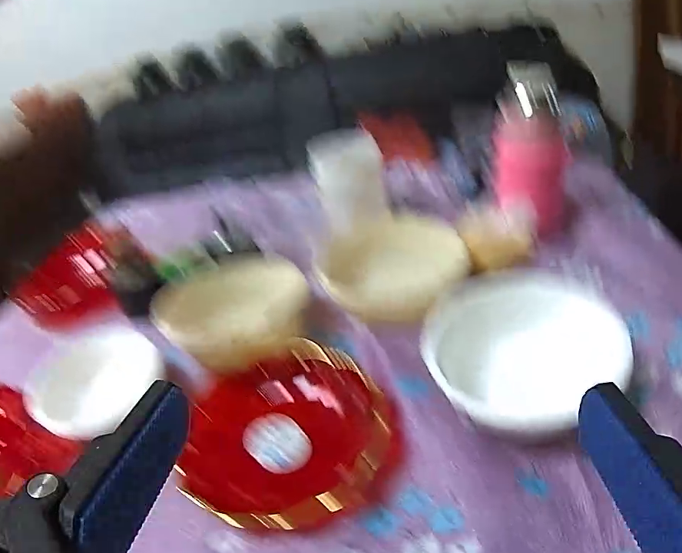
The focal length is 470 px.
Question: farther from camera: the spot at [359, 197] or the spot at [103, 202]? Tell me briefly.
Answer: That's the spot at [103, 202].

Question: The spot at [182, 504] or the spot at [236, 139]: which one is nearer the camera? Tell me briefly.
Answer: The spot at [182, 504] is closer to the camera.

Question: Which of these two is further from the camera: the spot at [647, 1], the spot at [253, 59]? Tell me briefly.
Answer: That's the spot at [253, 59].

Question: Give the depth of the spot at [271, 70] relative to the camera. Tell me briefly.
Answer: About 151 cm from the camera.

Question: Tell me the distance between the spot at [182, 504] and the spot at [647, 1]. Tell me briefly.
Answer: Roughly 176 cm.

